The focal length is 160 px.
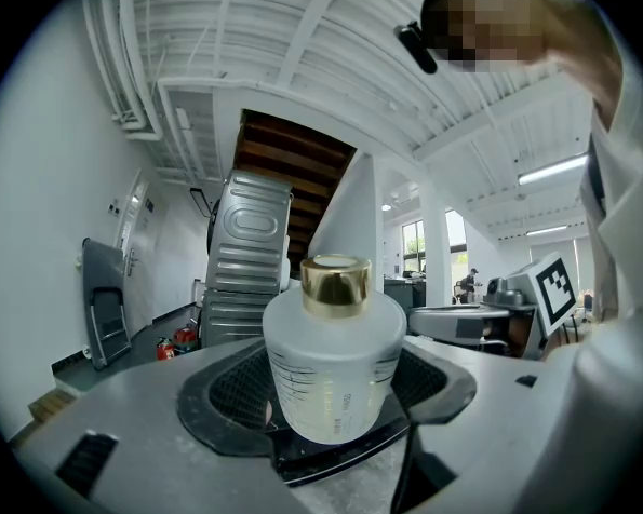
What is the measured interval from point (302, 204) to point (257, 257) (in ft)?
4.350

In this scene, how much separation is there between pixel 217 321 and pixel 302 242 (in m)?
1.910

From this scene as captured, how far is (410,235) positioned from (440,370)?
6756 millimetres

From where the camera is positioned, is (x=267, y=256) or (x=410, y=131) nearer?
(x=267, y=256)

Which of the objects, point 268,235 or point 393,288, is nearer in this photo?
point 268,235

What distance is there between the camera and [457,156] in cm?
151.7

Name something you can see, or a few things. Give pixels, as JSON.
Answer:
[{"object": "single gold cap", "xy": [336, 282]}, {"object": "frosted bottle", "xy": [334, 357]}]

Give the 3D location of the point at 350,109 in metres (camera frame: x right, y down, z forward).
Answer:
(0.257, -1.365, 1.192)

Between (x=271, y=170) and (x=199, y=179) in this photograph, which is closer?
(x=271, y=170)

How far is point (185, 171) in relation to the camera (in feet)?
5.745

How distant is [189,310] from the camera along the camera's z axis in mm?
3587

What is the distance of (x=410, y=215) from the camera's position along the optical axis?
5396 millimetres

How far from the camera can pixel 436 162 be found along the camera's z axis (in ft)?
5.669

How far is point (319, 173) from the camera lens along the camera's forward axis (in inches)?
71.35

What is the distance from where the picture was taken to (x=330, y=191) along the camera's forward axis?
206.3cm

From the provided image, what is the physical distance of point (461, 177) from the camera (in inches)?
73.54

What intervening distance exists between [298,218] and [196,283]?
402.2cm

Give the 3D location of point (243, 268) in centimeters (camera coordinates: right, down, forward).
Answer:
(-48.9, 7.0, 97.1)
